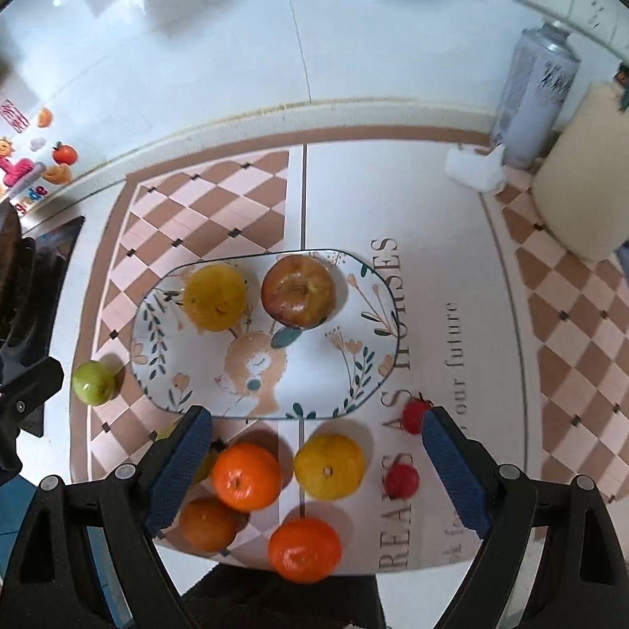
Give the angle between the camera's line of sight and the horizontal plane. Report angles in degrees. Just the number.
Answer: 70
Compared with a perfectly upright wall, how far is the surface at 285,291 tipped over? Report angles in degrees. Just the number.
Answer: 79
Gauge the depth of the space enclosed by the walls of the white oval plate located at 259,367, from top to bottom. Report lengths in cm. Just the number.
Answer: 2.0
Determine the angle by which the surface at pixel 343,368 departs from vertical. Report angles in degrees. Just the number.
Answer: 81
